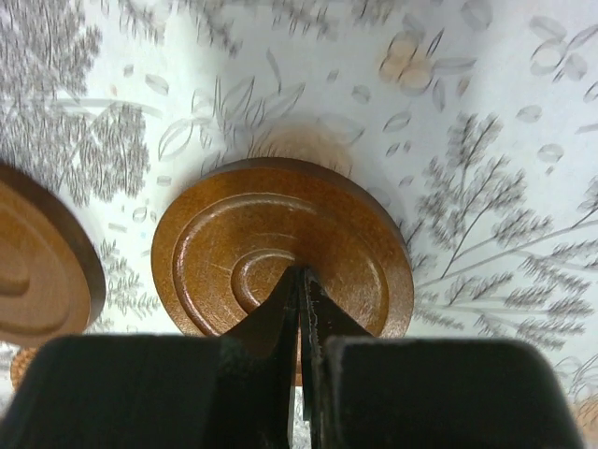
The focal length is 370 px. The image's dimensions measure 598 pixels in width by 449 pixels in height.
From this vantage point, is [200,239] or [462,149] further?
[200,239]

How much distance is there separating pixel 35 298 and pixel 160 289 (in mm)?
79

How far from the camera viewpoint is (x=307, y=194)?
0.422 feet

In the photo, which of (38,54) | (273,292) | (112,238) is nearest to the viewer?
(273,292)

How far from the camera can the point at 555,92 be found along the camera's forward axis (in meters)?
0.108

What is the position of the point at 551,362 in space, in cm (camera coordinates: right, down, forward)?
(10.7, 5.7, 15.5)

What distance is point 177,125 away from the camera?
0.136 metres

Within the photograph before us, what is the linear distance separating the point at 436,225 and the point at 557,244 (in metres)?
0.043

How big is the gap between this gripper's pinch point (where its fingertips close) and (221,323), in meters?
0.046

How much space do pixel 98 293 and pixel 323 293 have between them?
127 mm

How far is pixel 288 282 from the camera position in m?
0.120

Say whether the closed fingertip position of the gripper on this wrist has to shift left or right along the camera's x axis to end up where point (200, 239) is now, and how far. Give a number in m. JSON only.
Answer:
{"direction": "left", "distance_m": 0.040}

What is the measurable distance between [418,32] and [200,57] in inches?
2.77

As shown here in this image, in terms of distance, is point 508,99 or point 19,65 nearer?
point 508,99

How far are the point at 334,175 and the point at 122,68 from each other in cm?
8.5

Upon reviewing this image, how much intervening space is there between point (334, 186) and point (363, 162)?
0.047 feet

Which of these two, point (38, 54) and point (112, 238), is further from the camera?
point (112, 238)

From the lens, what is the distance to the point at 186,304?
16.1 cm

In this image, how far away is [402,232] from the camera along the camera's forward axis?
5.49 inches

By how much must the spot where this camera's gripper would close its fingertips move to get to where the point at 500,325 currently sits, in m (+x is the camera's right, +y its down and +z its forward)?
(0.083, 0.022, 0.002)

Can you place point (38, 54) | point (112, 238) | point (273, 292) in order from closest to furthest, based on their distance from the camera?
point (273, 292)
point (38, 54)
point (112, 238)

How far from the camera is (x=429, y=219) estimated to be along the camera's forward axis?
0.135 metres

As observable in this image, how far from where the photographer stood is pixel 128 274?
6.95 inches

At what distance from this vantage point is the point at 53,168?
0.155 meters

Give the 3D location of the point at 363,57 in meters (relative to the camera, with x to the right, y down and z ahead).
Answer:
(0.019, -0.053, 0.114)

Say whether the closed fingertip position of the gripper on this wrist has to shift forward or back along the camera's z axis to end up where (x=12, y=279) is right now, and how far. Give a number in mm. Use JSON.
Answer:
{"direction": "forward", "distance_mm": 36}

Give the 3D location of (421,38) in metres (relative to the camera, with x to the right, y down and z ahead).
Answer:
(0.036, -0.057, 0.108)
